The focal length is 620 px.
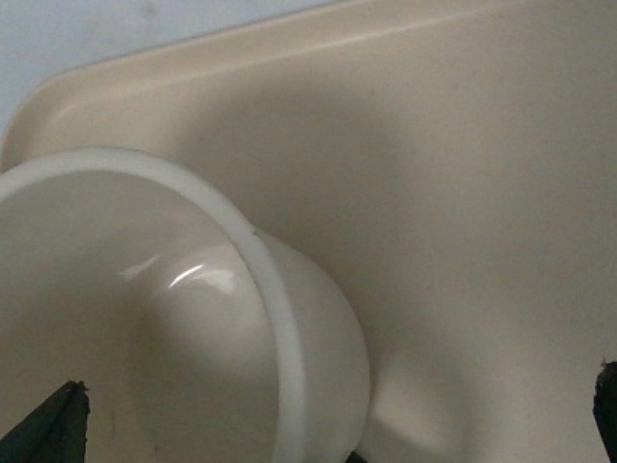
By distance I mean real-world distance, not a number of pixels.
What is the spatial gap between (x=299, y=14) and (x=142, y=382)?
0.424 feet

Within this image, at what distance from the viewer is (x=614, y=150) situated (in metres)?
0.173

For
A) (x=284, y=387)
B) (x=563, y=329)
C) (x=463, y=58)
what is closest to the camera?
(x=284, y=387)

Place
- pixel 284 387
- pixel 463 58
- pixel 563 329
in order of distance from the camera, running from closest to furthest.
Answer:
1. pixel 284 387
2. pixel 563 329
3. pixel 463 58

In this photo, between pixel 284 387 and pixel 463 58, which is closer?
pixel 284 387

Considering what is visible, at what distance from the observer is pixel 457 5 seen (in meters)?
0.191

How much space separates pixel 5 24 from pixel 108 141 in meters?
0.081

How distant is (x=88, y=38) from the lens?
234mm

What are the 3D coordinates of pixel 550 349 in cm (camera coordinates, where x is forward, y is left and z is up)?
(16.8, -6.4, -3.1)

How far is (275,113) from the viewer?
20.4cm

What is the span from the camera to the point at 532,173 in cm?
17.8

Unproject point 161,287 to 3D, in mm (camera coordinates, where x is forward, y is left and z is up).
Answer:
(203, 49, -19)

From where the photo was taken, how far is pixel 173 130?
0.213 m

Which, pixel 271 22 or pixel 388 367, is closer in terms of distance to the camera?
pixel 388 367

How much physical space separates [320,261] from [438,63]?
0.070 meters

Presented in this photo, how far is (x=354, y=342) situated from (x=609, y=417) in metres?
0.087

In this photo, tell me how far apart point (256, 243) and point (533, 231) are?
0.098 m

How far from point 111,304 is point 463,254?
109mm

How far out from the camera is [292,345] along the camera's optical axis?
10.2 centimetres

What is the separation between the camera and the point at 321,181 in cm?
19.5

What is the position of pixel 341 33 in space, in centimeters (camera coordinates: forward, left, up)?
(20.0, -1.0, 6.3)

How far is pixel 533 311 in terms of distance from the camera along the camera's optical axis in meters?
0.171
